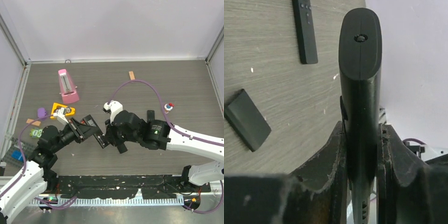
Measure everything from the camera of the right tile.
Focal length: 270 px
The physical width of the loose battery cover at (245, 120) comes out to 4 cm.
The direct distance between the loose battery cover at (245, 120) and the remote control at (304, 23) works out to 19 cm.
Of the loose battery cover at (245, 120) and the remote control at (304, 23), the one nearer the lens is the loose battery cover.
